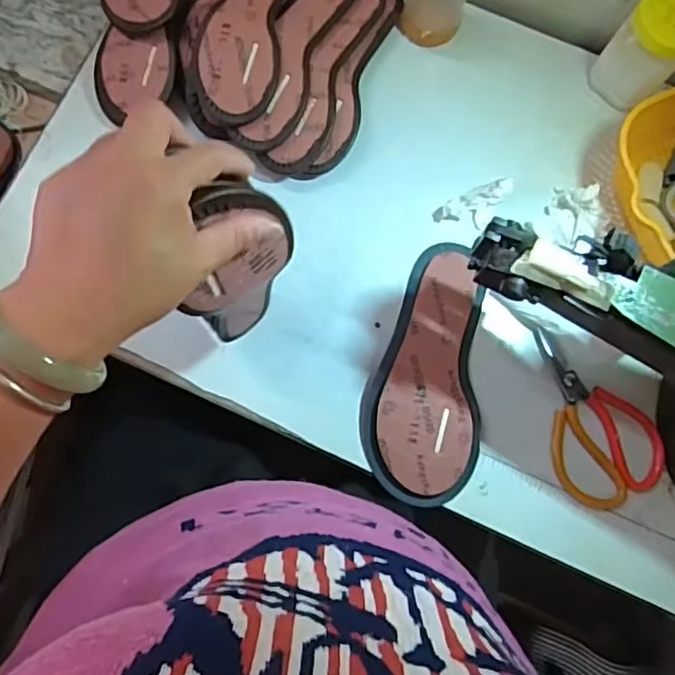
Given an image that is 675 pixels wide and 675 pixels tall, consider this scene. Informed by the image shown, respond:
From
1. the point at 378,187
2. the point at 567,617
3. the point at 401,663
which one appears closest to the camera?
the point at 401,663

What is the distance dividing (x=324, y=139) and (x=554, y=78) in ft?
0.96

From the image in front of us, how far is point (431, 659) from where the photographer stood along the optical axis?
25.0 cm

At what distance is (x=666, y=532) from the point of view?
0.58 metres

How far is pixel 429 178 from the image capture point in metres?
0.65

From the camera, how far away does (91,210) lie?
0.28 m

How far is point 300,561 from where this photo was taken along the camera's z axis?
0.29 m

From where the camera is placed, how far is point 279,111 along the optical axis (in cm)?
59.5

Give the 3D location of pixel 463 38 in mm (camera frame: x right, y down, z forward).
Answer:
(147, -348, 683)

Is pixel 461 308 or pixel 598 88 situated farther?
pixel 598 88

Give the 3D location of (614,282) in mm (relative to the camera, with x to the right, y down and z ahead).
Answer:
(198, -39, 424)

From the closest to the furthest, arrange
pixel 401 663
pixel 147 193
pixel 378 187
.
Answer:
1. pixel 401 663
2. pixel 147 193
3. pixel 378 187

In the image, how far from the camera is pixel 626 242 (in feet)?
1.35

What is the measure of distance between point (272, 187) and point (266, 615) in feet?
1.56

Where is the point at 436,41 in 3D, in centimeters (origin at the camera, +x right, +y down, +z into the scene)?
(11.0, -33.1, 65.6)

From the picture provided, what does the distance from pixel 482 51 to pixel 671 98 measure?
0.22m

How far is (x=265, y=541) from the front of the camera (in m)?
0.31

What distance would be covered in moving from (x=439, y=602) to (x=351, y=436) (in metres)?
0.29

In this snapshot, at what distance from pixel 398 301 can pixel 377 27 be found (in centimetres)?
30.4

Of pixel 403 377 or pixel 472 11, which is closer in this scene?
pixel 403 377

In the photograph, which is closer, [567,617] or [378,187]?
[378,187]

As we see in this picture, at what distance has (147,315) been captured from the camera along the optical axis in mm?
296

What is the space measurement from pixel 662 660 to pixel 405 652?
1.20 meters
